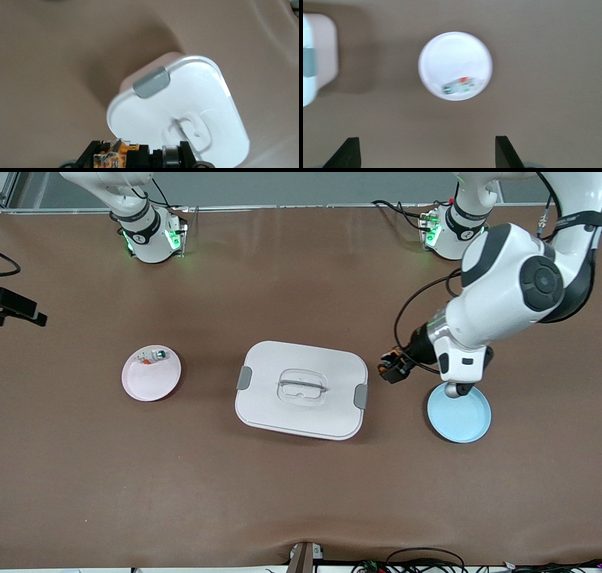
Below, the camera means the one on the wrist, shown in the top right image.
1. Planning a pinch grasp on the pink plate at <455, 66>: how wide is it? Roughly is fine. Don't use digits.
Eight inches.
